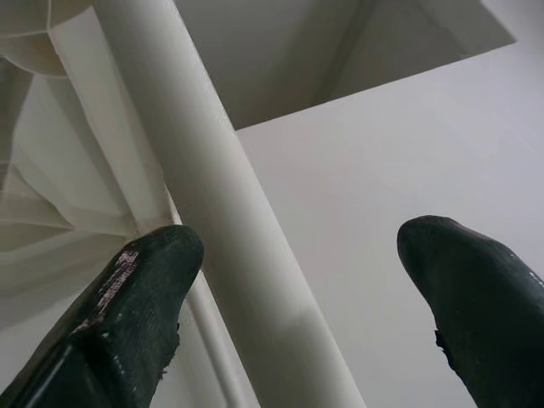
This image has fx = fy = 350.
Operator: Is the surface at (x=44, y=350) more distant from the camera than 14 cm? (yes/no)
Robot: No.
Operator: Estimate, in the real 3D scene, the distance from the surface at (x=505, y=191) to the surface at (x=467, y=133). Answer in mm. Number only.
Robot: 159
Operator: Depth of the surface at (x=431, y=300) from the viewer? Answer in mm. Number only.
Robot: 88
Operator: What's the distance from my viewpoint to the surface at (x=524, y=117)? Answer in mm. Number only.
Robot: 840
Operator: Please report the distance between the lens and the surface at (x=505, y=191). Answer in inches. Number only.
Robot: 30.9
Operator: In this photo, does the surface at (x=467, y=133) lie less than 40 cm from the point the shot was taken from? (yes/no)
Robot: No.
